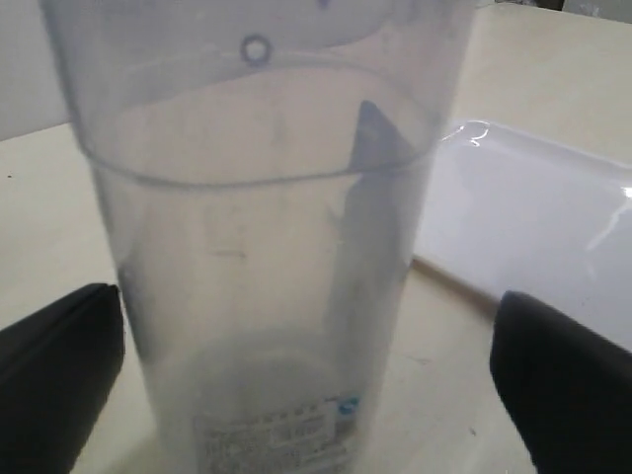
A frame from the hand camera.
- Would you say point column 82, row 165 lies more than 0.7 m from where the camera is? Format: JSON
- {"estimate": false}
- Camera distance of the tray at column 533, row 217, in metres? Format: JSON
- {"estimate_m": 0.307}
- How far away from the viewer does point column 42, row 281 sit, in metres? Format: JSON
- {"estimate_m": 0.249}
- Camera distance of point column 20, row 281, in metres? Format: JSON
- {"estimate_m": 0.249}
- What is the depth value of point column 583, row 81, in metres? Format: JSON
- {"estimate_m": 0.545}
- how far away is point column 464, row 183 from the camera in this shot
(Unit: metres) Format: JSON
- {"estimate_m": 0.342}
